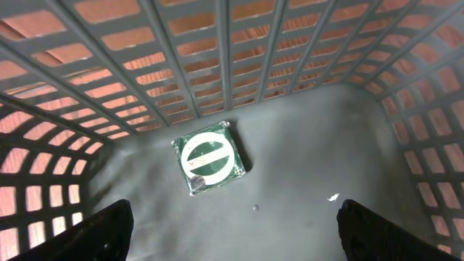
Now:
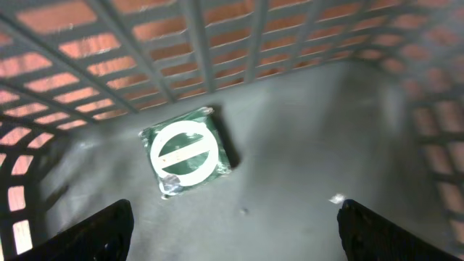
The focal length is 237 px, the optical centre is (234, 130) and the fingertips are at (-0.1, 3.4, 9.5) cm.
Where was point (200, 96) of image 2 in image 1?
[219, 113]
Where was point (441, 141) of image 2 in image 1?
[418, 149]
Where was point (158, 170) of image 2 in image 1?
[187, 172]
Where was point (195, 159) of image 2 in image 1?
[216, 163]
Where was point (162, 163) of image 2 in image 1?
[189, 166]
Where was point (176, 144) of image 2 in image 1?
[201, 151]
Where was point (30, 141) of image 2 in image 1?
[86, 148]
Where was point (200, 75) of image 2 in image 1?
[222, 96]
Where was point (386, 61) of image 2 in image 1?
[370, 84]
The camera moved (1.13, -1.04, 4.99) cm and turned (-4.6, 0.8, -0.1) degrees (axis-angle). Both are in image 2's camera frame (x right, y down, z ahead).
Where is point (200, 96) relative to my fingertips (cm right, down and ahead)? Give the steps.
Match in image 1: (219, 113)
Lens distortion: small
Corrected for the turn = (219, 113) rotated by (4.6, -0.8, 0.1) degrees = (216, 94)
Shift in x = 216 - 200 = 16 px
Pixels from centre = 216 - 234 = -18 px
Depth = (focal length · move right - pixels from centre · move ahead) / shift = (237 · 1.13 - (-18) · 4.99) / 16 = (267.81 - (-89.82)) / 16 = 357.63 / 16 = 22.4 cm
Right of the camera = (x - centre x) · depth / focal length = (200 - 234) · 22.4 / 237 = -3.2 cm
Down from the camera = (y - centre y) · depth / focal length = (96 - 130) · 22.4 / 237 = -3.2 cm
From the fingertips = (right, down, depth) - fingertips = (-3.2, -3.2, 22.4) - (-0.1, 3.4, 9.5) = (-3.1, -6.6, 12.9) cm
Between the fingers? no
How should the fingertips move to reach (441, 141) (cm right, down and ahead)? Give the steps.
Match in image 1: (418, 149)
Lens distortion: small
Corrected for the turn = (418, 149) rotated by (4.6, -0.8, 0.1) degrees = (412, 130)
Shift in x = 412 - 441 = -29 px
Pixels from centre = 412 - 234 = 178 px
Depth = (focal length · move right - pixels from centre · move ahead) / shift = (237 · 1.13 - 178 · 4.99) / (-29) = (267.81 - 888.22) / (-29) = -620.41 / (-29) = 21.4 cm
Right of the camera ≈ 19.1 cm
Down from the camera ≈ 1.0 cm
From the fingertips = (right, down, depth) - fingertips = (19.1, 1.0, 21.4) - (-0.1, 3.4, 9.5) = (19.2, -2.4, 11.9) cm
Between the fingers? no
